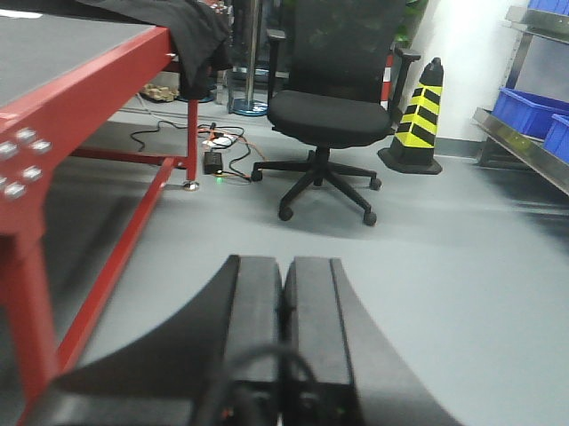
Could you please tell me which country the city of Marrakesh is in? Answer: Marrakesh is in Morocco.
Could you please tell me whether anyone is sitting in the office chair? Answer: No, the office chair is empty.
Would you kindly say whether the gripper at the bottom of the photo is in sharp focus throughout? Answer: The lowest part of the gripper is blurred, while its upper part looks clearer.
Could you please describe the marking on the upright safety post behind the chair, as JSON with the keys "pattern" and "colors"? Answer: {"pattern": "diagonal stripes", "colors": ["yellow", "black"]}
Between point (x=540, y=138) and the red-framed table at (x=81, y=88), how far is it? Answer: It's about 2.28 m.
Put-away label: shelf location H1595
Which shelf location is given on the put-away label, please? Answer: Shelf location H1595
